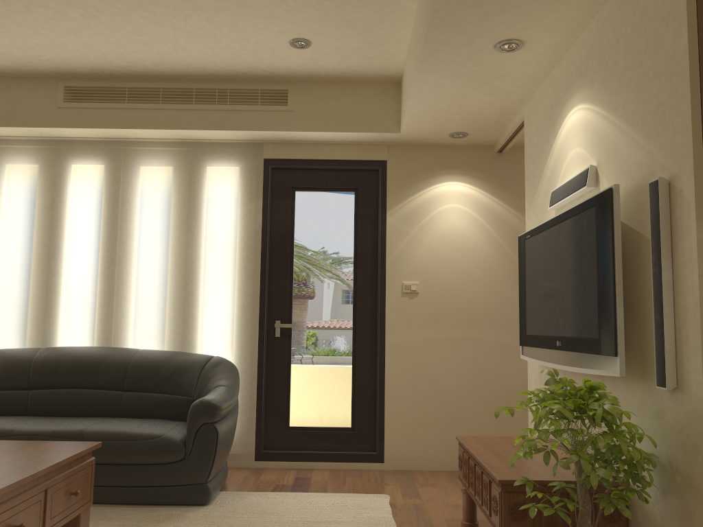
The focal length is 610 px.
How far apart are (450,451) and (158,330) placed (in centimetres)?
249

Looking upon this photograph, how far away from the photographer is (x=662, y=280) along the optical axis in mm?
2171

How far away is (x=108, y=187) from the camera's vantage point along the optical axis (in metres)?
4.95

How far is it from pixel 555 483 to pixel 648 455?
345mm

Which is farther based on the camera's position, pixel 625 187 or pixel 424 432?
pixel 424 432

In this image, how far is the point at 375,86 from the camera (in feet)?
15.6

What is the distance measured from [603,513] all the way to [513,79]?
2437 millimetres

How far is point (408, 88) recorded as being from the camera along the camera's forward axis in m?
4.10

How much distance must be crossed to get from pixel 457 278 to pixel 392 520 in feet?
6.71

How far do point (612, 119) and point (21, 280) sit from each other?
14.6ft

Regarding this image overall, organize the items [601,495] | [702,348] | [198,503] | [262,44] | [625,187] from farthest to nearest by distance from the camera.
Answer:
[262,44]
[198,503]
[625,187]
[601,495]
[702,348]

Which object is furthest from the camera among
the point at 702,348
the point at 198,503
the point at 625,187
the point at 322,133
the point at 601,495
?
the point at 322,133

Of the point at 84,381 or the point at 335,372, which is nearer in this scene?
the point at 84,381

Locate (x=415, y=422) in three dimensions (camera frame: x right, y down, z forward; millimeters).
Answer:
(504, 1248, 4779)

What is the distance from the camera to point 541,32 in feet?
10.1

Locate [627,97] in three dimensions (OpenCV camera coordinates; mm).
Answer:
(1160, -699, 2556)

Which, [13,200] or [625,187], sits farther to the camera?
[13,200]

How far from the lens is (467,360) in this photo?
4.83m

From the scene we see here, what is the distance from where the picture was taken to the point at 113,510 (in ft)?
11.8

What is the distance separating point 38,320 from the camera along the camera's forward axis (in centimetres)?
484

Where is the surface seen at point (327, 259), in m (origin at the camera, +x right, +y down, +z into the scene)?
(-0.20, -0.03, 4.96)

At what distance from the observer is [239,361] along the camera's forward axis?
4.80 meters

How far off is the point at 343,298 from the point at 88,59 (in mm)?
2600
